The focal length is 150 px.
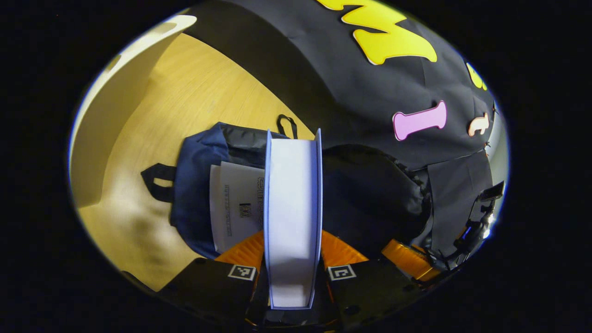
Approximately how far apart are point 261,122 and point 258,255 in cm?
36.7

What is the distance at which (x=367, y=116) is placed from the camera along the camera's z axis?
45.6 centimetres

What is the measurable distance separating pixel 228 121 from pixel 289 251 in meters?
0.299

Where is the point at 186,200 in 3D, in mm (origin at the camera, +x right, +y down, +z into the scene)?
(-158, 52, 167)

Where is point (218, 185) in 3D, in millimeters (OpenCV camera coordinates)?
(-116, 29, 198)

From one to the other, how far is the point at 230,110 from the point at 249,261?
0.325 meters

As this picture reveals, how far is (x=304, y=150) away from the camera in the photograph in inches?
4.27

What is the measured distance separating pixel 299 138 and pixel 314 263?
50.6 cm

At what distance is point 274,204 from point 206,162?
16.5 cm

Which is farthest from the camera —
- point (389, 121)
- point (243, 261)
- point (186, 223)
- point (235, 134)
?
point (389, 121)

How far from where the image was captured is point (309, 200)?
0.100 meters

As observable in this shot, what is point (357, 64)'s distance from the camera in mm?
283

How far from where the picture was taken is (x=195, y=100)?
0.672ft

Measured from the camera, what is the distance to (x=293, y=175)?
0.103 m

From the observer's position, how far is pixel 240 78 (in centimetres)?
31.2

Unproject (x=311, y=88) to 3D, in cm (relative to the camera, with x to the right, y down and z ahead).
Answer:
(5.3, -28.9, 40.0)

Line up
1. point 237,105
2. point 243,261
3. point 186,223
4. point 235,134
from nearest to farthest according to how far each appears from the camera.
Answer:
1. point 243,261
2. point 186,223
3. point 235,134
4. point 237,105

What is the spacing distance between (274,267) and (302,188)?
0.075 m

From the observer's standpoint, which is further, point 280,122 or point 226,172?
point 280,122

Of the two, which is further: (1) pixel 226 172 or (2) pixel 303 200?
(1) pixel 226 172

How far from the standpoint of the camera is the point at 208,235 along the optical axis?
18.9cm

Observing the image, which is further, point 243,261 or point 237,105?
point 237,105

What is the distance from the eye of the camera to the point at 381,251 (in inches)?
4.77
